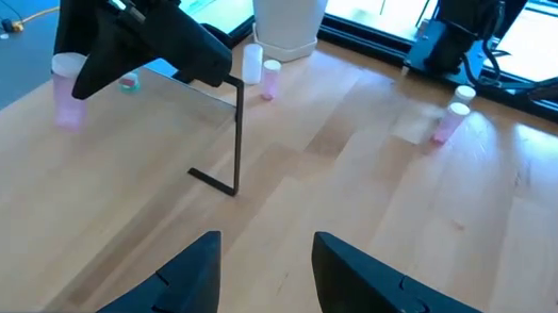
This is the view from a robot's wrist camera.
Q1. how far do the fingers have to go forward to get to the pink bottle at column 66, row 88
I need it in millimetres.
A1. 196 millimetres

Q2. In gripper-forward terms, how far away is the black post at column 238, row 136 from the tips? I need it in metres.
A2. 0.280 metres

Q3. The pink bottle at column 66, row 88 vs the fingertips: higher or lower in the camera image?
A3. Higher

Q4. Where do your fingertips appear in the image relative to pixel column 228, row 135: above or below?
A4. Below

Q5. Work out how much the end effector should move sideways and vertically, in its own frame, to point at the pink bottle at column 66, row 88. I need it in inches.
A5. Left 5.9 inches, up 1.6 inches

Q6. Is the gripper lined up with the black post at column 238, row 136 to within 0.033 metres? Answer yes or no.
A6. Yes

